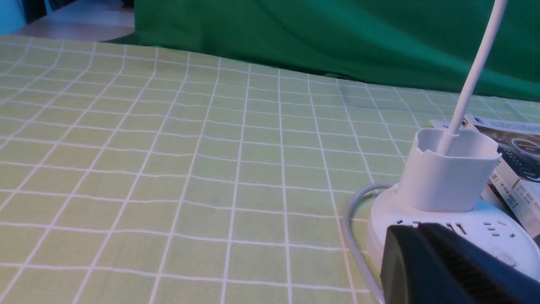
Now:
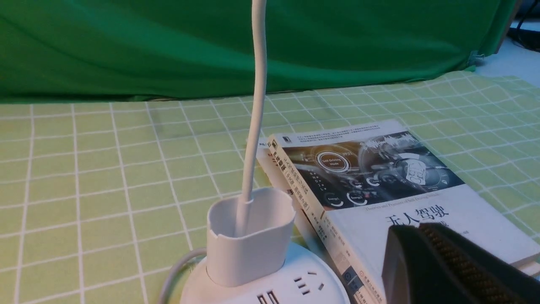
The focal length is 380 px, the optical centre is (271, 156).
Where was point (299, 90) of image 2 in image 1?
[485, 95]
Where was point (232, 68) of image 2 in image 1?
[422, 60]
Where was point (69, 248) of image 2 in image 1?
[275, 160]
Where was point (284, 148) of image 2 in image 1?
[476, 126]
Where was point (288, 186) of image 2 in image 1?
hidden
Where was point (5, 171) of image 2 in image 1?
[229, 103]
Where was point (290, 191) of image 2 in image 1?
hidden
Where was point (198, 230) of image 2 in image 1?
[379, 174]
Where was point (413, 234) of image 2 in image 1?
on the gripper
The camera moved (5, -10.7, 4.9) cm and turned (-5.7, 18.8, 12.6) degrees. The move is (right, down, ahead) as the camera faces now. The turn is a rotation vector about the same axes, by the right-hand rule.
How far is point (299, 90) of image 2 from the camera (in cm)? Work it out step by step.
Same point in image 1: (485, 95)
Lens distortion: small
Corrected for the turn = (485, 95) rotated by (5.7, -18.8, -12.6) degrees = (326, 36)
Parallax in y = 36 - 90 = -54 px
Pixels from centre = 36 - 156 = -120 px
Depth = (focal length * move down - pixels from centre * move ahead) / parallax = (380 * (-10.7) - (-120) * 4.9) / (-54) = (-4066 - (-588)) / (-54) = -3478 / (-54) = 64.4 cm
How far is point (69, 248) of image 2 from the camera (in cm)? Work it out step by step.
Same point in image 1: (275, 160)
Lens distortion: small
Corrected for the turn = (275, 160) rotated by (5.7, -18.8, -12.6) degrees = (143, 135)
Parallax in y = 135 - 248 = -113 px
Pixels from centre = 135 - 156 = -21 px
Depth = (focal length * move down - pixels from centre * move ahead) / parallax = (380 * (-10.7) - (-21) * 4.9) / (-113) = (-4066 - (-102.9)) / (-113) = -3963.1 / (-113) = 35.1 cm
